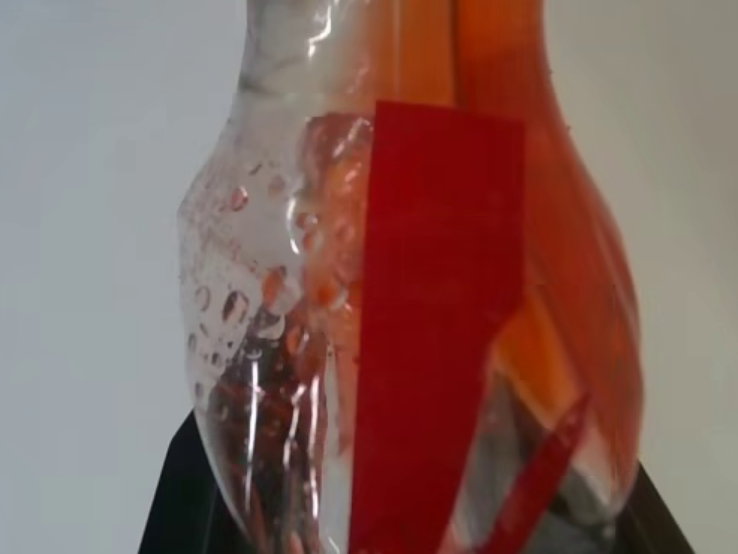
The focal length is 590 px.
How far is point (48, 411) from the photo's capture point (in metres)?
0.327

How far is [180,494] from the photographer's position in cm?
6.5

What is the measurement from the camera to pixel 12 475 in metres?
0.325

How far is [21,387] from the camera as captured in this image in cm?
32.9

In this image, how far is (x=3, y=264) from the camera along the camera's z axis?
0.335m

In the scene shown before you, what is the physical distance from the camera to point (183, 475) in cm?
6.6

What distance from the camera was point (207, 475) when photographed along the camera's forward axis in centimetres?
6.7
